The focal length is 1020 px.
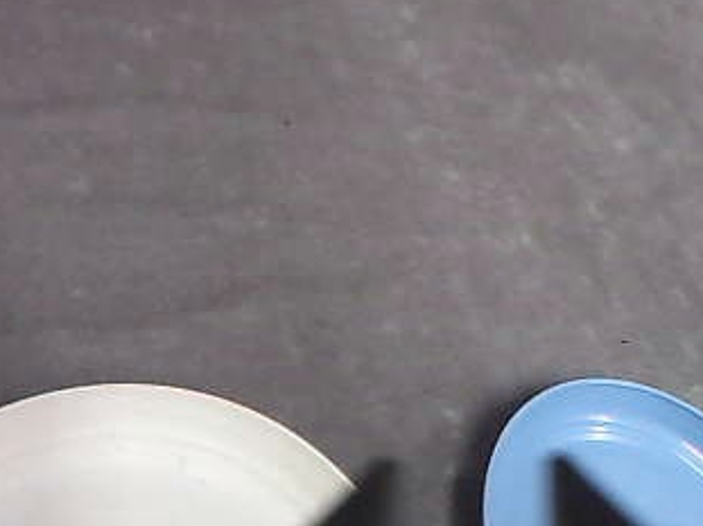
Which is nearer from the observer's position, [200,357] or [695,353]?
[200,357]

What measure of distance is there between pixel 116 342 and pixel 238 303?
0.198ft

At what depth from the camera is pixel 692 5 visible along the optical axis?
0.906m

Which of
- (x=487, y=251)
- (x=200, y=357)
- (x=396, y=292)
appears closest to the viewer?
(x=200, y=357)

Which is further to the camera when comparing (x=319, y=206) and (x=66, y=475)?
(x=319, y=206)

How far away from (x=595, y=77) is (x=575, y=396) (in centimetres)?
33.1

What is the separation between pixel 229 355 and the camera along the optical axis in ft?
1.526

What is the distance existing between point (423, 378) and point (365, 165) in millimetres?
142

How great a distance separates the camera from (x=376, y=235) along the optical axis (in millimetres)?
551

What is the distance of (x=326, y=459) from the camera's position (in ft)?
1.478

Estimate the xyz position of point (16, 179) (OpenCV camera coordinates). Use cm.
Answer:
(-14.8, -3.8, 48.3)

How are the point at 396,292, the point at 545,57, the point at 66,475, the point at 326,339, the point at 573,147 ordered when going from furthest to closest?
1. the point at 545,57
2. the point at 573,147
3. the point at 396,292
4. the point at 326,339
5. the point at 66,475

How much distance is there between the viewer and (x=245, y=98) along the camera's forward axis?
0.580 metres

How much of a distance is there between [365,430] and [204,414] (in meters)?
0.081

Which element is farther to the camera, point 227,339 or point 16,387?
point 227,339

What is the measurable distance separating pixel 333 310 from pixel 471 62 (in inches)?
10.48

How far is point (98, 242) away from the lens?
47.7 centimetres

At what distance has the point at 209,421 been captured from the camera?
42.1 centimetres

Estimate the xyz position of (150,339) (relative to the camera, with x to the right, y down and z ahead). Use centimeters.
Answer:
(-8.5, 3.3, 45.6)

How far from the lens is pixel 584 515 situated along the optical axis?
103 mm

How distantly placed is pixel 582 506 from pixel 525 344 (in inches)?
17.41

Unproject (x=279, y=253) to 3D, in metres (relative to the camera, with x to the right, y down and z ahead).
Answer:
(-0.035, -0.005, 0.515)

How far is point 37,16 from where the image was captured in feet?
1.822
